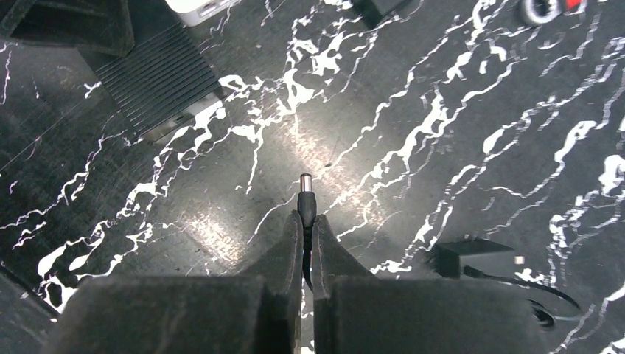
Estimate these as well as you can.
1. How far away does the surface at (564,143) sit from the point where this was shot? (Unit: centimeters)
Somewhere near 29.0 cm.
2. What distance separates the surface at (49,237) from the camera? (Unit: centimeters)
22.8 cm.
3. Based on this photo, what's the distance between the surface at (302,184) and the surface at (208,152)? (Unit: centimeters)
12.7 cm
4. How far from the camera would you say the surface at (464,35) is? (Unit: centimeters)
Maybe 27.2 cm.
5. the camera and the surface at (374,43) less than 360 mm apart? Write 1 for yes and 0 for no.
1
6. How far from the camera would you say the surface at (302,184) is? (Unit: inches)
Its depth is about 5.6 in.
